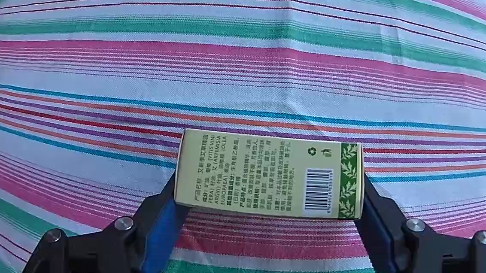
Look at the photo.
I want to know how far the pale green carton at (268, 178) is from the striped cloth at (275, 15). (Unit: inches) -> roughly 4.1 in
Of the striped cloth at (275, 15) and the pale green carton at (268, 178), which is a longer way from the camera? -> the striped cloth
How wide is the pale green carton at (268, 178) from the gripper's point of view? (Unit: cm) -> roughly 3.0 cm
